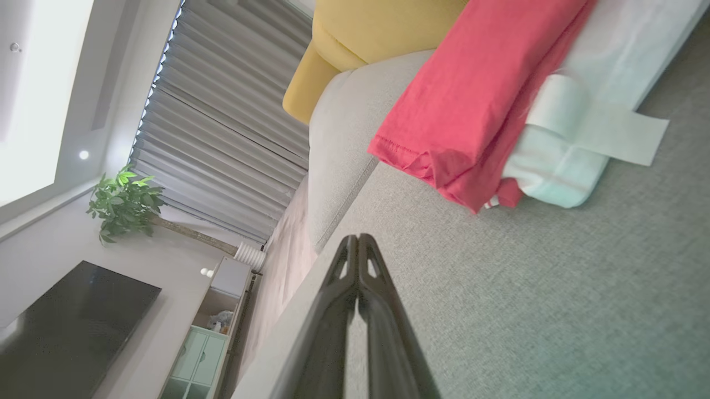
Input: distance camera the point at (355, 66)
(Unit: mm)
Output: ~1599 millimeters.
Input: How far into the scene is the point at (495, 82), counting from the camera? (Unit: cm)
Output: ~14.6 centimeters.
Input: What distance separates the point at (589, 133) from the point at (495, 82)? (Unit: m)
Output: ~0.053 meters.
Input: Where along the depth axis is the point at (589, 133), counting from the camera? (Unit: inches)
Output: ~5.1 inches.
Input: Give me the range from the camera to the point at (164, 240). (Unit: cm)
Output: ~317.0 centimeters.
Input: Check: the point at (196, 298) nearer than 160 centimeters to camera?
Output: No.
